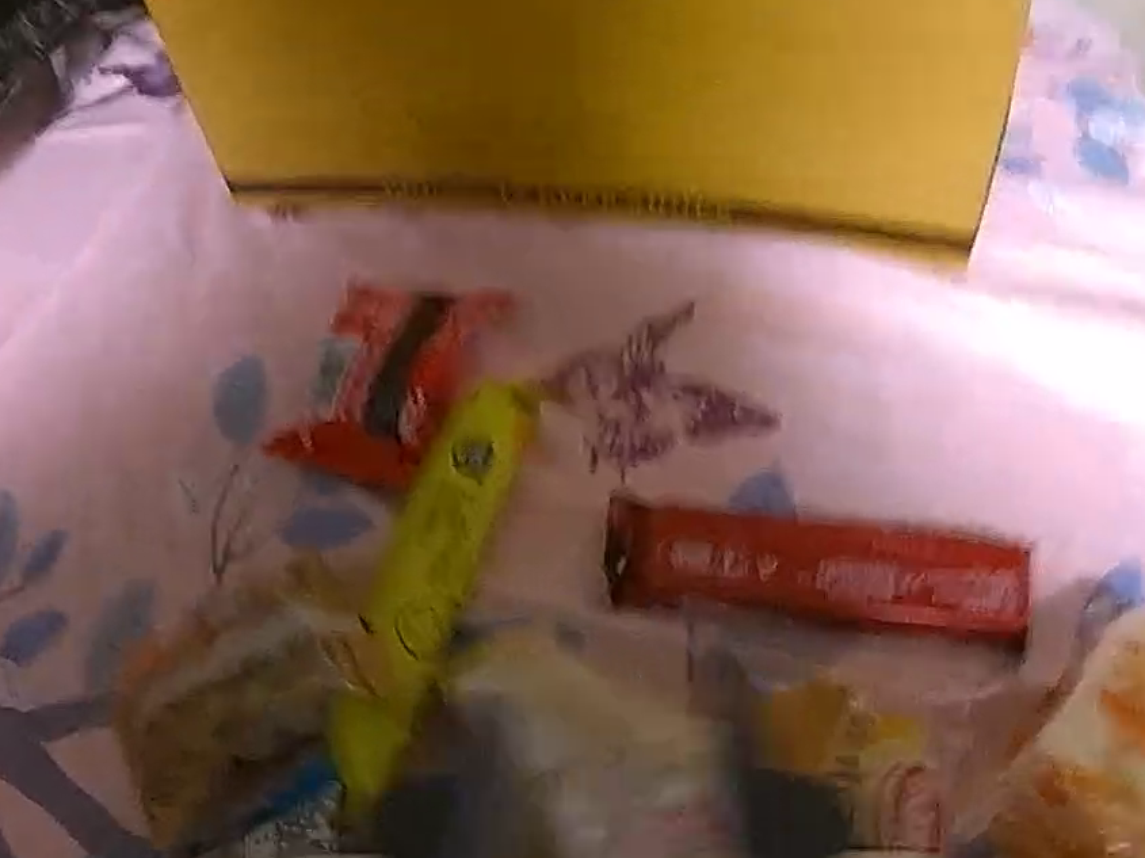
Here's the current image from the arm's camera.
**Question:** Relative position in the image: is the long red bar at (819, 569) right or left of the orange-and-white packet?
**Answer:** left

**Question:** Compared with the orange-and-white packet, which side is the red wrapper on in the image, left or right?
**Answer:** left

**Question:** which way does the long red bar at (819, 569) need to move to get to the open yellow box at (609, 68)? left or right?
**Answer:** left

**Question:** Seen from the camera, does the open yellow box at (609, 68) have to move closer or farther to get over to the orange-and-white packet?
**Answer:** closer

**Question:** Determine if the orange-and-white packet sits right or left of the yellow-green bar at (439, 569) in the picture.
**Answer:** right

